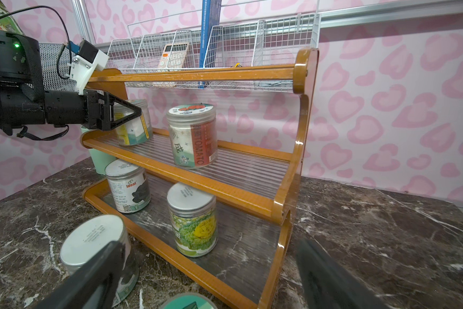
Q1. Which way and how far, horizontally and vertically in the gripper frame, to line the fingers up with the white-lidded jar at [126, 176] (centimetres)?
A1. 18.0 centimetres left, then 13.8 centimetres down.

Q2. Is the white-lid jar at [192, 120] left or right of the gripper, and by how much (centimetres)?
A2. 2.5 centimetres left.

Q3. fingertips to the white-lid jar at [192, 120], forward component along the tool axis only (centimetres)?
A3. 20.0 centimetres.

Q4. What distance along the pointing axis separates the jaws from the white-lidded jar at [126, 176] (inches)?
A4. 10.3 inches.

